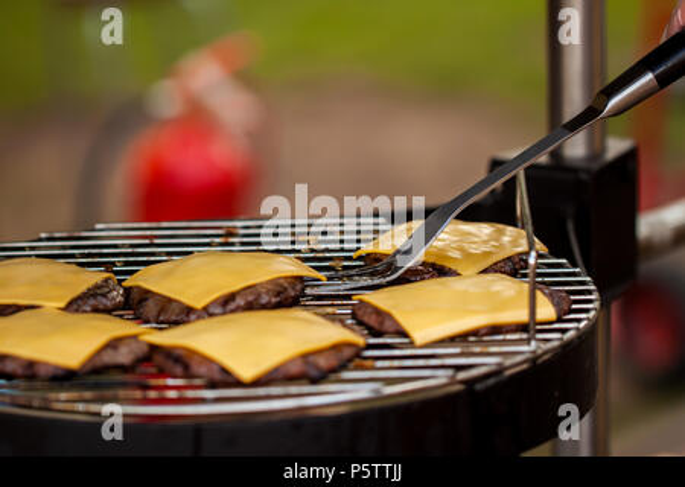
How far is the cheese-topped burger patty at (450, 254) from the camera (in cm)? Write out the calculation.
Edges: (354, 253), (528, 252)
Physical size ≈ 9.8 cm
Apparent size = √((528 - 354)² + (253 - 252)²) = 174 px
Focal length ≈ 2740 px
Distance = focal length · physical size / apparent size = 2740 · 9.8 / 174 = 154.3 cm
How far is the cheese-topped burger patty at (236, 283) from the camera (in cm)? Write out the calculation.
Edges: (128, 307), (323, 276)
Physical size ≈ 10.6 cm
Apparent size = √((323 - 128)² + (307 - 276)²) = 197 px
Distance = focal length · physical size / apparent size = 2740 · 10.6 / 197 = 147.4 cm
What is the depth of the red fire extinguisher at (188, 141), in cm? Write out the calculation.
Edges: (226, 36), (224, 218)
Physical size ≈ 21.0 cm
Apparent size = √((226 - 224)² + (218 - 36)²) = 182 px
Distance = focal length · physical size / apparent size = 2740 · 21.0 / 182 = 316.2 cm
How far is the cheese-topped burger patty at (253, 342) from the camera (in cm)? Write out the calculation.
Edges: (151, 356), (364, 338)
Physical size ≈ 10.8 cm
Apparent size = √((364 - 151)² + (356 - 338)²) = 214 px
Distance = focal length · physical size / apparent size = 2740 · 10.8 / 214 = 138.3 cm
